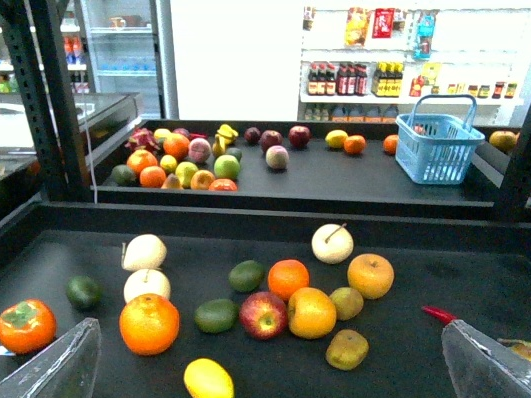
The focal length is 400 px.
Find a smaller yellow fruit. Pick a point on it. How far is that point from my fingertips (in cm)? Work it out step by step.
Where the fingertips would meet: at (266, 334), depth ~ 10.0 cm
Smaller yellow fruit: at (208, 382), depth ~ 56.7 cm
Forward = object depth - fingertip depth = 56.7 - 10.0 = 46.7 cm
Right of the fingertips ~ -4.6 cm
Down from the fingertips ~ 17.4 cm
Distance = sqrt(forward**2 + right**2 + down**2) = sqrt(46.7**2 + (-4.6)**2 + 17.4**2) = 50.0 cm
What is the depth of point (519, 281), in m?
0.831
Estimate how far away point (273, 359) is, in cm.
64.9
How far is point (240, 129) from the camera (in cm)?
183.0
